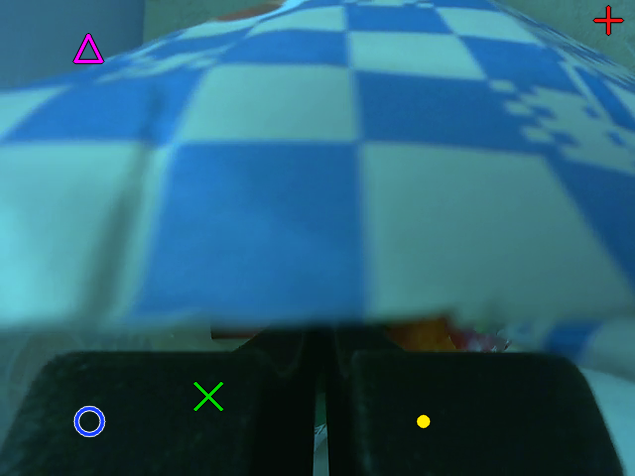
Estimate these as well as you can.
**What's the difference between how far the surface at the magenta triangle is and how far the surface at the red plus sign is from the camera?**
It's 23.8 centimeters deeper.

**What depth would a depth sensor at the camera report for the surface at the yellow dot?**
About 3.1 centimeters.

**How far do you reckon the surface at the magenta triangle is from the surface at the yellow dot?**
Looks like 60.4 centimeters.

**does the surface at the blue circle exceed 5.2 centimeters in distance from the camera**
No

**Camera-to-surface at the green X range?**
The depth is 3.2 centimeters.

